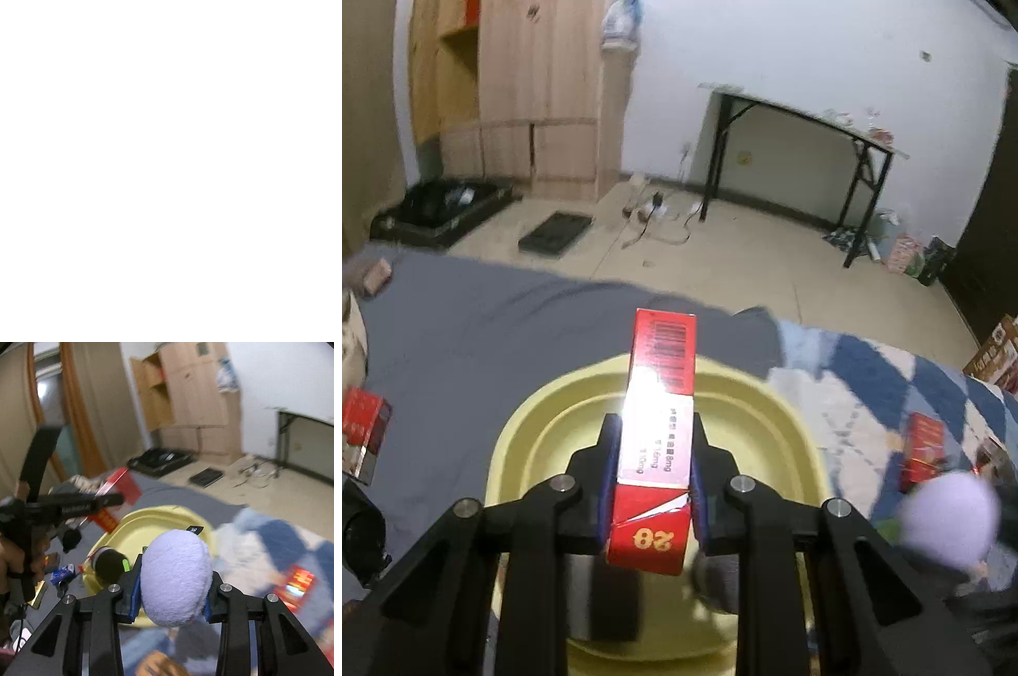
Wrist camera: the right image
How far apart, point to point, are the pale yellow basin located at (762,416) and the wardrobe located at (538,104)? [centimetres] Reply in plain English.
Estimated: 180 centimeters.

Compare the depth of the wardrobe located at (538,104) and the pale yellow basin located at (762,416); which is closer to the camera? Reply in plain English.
Closer: the pale yellow basin

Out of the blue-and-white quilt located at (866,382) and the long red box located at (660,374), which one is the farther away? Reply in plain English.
The blue-and-white quilt, by depth.

